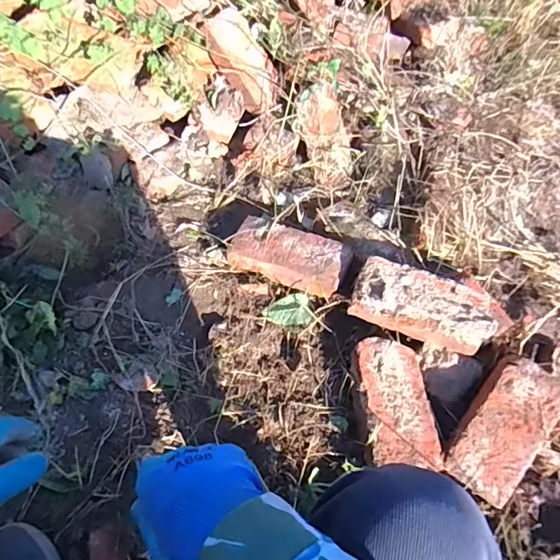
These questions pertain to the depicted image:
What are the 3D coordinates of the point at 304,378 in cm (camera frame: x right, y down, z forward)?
(4.6, 18.7, 85.6)

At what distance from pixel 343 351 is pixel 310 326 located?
80mm

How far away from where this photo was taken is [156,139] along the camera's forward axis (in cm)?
109.3

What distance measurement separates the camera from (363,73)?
3.629 ft

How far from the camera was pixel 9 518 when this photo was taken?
69.4cm

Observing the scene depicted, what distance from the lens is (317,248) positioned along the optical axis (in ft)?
2.99

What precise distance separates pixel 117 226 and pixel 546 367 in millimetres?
928

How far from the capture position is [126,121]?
3.448 feet

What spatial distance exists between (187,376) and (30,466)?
0.44 metres

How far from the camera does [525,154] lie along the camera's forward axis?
1.16 meters

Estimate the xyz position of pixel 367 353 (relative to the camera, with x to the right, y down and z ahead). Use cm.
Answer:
(16.0, 13.3, 81.9)

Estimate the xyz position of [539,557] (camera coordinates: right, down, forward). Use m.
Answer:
(0.409, 0.437, 0.710)

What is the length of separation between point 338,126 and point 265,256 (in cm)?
41.8

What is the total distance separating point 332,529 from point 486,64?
4.534ft

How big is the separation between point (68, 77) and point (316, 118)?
54.7cm

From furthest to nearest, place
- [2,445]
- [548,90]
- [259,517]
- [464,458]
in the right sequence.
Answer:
[548,90] > [464,458] > [2,445] > [259,517]

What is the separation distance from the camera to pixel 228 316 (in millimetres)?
905

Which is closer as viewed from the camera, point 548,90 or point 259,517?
point 259,517

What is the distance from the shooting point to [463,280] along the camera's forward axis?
89.0cm

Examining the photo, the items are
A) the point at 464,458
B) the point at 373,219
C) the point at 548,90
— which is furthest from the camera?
the point at 548,90

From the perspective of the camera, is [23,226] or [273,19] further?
[273,19]

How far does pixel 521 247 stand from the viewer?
3.463 ft

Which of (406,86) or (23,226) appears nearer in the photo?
(23,226)
